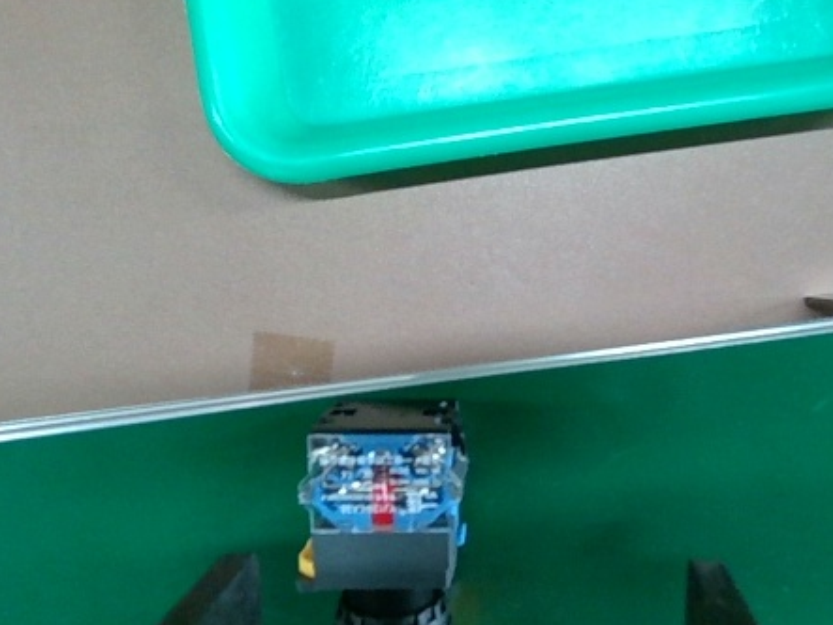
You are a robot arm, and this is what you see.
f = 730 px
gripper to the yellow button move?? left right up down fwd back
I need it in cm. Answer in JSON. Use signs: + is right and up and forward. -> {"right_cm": -2, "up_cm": 1, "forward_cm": -1}
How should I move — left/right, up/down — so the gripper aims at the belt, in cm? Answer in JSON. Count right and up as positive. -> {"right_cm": 9, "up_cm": 1}
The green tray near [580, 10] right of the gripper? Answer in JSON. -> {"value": true}
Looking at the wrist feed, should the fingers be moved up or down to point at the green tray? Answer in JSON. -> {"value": "up"}
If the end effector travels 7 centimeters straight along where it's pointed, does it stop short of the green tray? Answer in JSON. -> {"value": true}
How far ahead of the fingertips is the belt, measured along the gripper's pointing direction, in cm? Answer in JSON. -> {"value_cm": 3}
